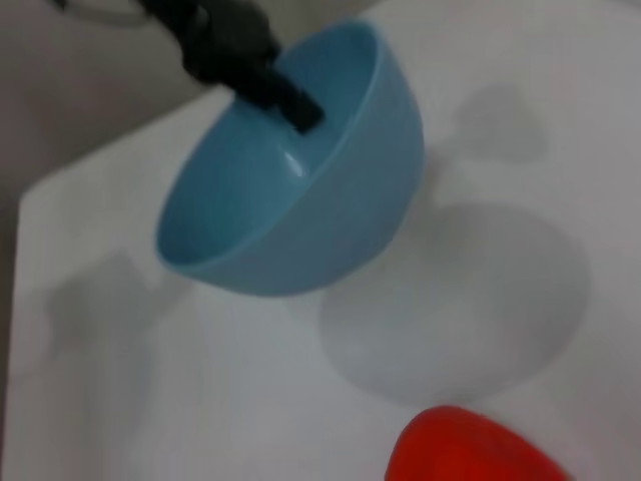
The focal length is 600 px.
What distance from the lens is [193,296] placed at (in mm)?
452

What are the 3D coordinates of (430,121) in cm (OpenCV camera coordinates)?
(7.9, -9.2, 46.7)

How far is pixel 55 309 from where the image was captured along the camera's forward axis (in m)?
0.51

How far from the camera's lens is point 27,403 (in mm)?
444

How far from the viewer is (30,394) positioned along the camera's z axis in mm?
450

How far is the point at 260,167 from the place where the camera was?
35.2 centimetres

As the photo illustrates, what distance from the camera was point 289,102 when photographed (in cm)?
32.3

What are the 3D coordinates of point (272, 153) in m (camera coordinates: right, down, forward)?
(-0.032, -0.051, 0.353)

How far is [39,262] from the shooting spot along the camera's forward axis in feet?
1.85

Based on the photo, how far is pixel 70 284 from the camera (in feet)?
1.72

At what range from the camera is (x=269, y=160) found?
1.157 feet
